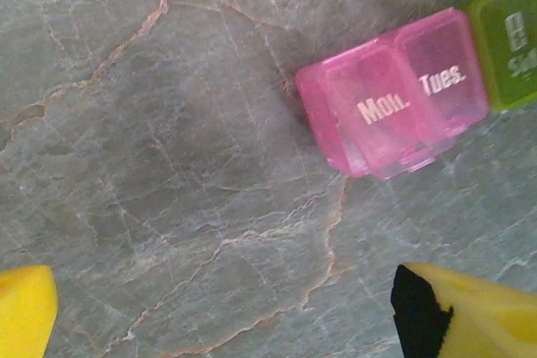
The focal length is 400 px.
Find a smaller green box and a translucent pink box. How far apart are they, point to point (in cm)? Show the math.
Smaller green box: pixel (509, 16), depth ≈ 13.2 cm
Translucent pink box: pixel (389, 103), depth ≈ 13.1 cm
Gap in the image plane ≈ 5.0 cm
Depth gap = 13.2 - 13.1 = 0.1 cm
Straight-line distance = √(gap in the image plane² + depth gap²) = √(5.0² + 0.1²) = 5.0 cm
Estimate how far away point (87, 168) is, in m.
0.134
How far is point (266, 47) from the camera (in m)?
0.141
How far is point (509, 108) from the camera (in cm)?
13.6
